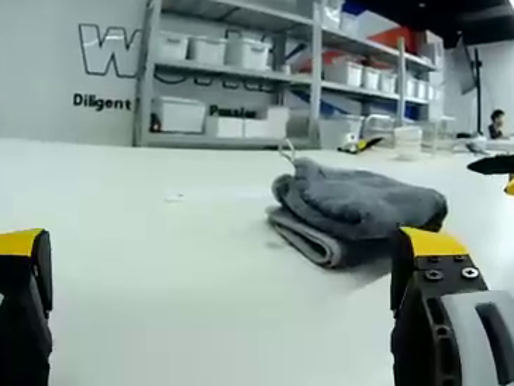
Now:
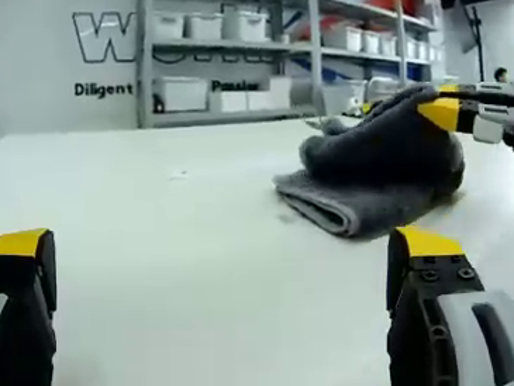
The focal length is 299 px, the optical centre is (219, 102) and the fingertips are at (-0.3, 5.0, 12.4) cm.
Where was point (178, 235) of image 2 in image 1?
[170, 252]
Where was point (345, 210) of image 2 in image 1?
[329, 242]
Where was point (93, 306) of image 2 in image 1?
[86, 314]
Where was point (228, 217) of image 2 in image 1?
[220, 240]
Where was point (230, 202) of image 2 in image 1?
[221, 225]
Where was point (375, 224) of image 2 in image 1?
[356, 258]
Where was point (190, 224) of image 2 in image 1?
[183, 243]
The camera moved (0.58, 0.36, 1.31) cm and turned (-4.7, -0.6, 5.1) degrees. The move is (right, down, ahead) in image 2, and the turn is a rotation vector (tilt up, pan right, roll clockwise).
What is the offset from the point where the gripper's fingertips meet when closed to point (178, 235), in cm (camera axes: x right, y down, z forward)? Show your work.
Match in image 1: (170, 252)
Lens distortion: too large to triangulate
Depth ~ 25.4 cm
Right of the camera ~ -3.8 cm
Down from the camera ~ 12.3 cm
From the fingertips = (right, down, depth) - fingertips = (-3.8, 12.3, 25.4) - (-0.3, 5.0, 12.4) = (-3.5, 7.3, 13.0) cm
Would closing now pinch that exact spot? no
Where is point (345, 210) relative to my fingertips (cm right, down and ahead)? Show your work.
Match in image 1: (329, 242)
Lens distortion: too large to triangulate
Depth ~ 23.4 cm
Right of the camera ~ 11.1 cm
Down from the camera ~ 9.5 cm
From the fingertips = (right, down, depth) - fingertips = (11.1, 9.5, 23.4) - (-0.3, 5.0, 12.4) = (11.4, 4.5, 11.0) cm
Would closing now pinch that exact spot? no
